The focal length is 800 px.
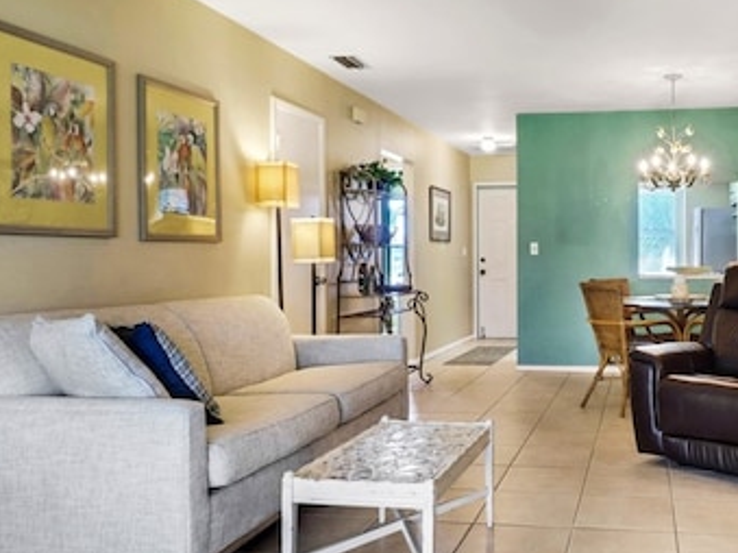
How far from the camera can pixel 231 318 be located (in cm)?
400

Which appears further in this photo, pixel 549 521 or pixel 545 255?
pixel 545 255

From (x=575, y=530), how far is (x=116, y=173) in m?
2.46

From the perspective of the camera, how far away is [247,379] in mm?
3865

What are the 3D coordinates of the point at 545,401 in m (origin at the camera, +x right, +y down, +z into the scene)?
(1.28, 0.91, 5.65)

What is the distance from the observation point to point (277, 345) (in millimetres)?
4270

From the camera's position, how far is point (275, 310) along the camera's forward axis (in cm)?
449

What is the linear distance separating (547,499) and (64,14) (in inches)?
111

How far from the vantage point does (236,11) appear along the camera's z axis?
4.42 m

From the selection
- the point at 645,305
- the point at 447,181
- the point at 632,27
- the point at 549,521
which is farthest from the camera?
the point at 447,181

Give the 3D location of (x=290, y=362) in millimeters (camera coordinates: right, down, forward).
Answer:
(-410, 466, 4374)

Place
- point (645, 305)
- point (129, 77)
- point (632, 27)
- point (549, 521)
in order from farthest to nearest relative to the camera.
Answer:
point (645, 305)
point (632, 27)
point (129, 77)
point (549, 521)

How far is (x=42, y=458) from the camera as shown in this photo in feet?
8.01

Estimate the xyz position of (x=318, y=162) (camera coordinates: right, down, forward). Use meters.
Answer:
(-0.34, -0.80, 5.75)

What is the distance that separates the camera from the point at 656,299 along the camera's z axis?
565 cm

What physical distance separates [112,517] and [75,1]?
2.14 m

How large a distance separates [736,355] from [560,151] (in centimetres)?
363

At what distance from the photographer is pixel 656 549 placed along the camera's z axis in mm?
2708

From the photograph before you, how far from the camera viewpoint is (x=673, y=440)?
3.71 meters

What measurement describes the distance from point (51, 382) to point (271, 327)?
65.9 inches

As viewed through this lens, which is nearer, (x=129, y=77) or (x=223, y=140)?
(x=129, y=77)

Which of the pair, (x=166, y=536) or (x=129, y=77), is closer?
(x=166, y=536)

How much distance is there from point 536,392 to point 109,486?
4.19 meters
